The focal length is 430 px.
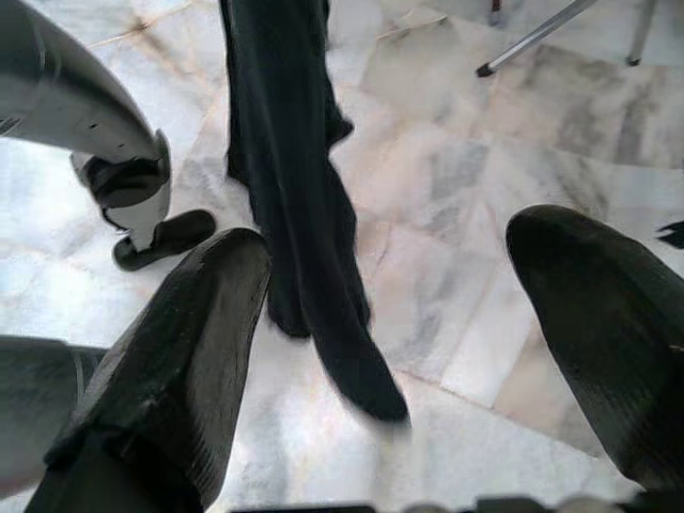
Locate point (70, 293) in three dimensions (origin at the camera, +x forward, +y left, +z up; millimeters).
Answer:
(768, 492, -76)

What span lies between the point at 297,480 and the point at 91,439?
0.767 m

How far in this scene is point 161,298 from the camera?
0.068 m

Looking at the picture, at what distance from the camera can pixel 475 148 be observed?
0.962m

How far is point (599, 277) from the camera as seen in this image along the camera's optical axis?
7.2 cm

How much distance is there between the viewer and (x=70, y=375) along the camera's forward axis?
10.65 inches

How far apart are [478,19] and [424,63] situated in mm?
211

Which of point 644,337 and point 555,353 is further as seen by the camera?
point 555,353

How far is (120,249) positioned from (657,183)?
46.56 inches

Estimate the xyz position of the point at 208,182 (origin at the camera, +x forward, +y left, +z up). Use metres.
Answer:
(0.845, 0.263, 0.137)

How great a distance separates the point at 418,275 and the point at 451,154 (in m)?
0.289

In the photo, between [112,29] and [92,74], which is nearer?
[92,74]

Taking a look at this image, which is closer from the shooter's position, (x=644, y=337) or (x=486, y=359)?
(x=644, y=337)

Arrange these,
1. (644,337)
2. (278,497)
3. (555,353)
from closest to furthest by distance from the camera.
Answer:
(644,337)
(555,353)
(278,497)

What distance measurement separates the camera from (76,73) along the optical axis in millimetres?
324

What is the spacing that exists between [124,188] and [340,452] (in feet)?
1.869

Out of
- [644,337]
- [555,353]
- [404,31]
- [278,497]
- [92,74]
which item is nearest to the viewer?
[644,337]

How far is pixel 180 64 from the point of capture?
0.918 meters

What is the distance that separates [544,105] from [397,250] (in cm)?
53.5

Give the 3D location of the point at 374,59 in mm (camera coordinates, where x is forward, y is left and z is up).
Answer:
(985, -75, 444)

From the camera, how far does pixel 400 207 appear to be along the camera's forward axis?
898 millimetres

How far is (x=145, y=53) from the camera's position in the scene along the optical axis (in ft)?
3.001

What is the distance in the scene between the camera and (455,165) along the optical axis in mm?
944
